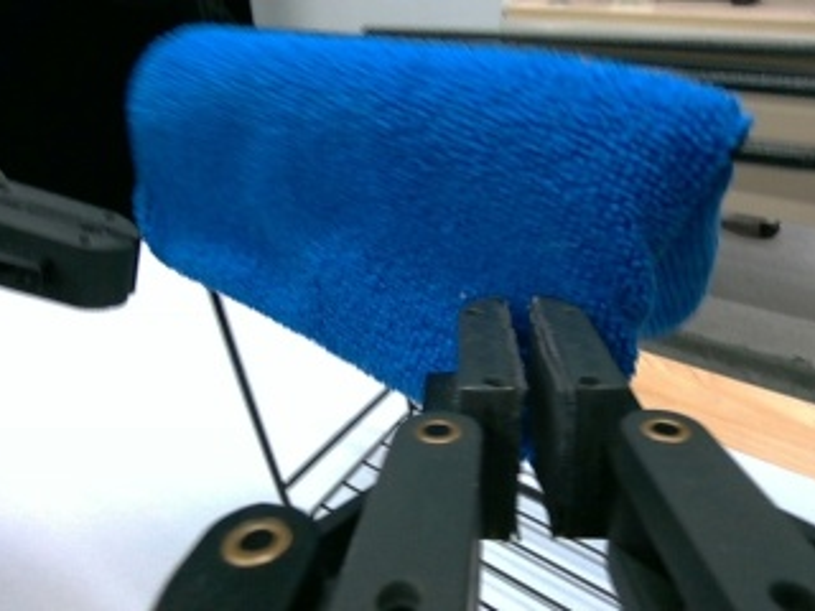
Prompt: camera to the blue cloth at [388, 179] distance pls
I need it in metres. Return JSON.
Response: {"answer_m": 0.130}

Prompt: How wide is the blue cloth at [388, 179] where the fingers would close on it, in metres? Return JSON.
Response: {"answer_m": 0.082}

